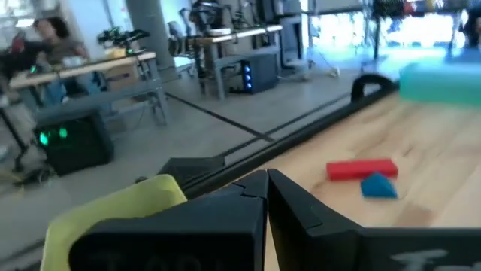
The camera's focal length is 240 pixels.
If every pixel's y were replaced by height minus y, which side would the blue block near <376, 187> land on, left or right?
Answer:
right
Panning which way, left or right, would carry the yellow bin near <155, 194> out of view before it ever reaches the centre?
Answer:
right
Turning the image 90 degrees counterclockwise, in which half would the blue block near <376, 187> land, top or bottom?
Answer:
top
